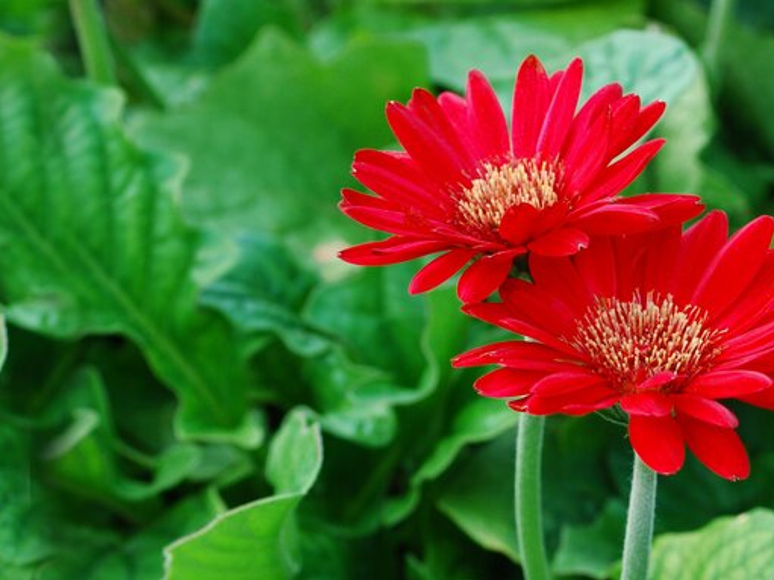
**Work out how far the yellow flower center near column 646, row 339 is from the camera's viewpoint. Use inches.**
21.3

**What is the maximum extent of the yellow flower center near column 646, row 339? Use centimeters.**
4.0

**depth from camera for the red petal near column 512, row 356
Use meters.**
0.512

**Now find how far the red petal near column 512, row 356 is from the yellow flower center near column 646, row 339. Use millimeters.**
49

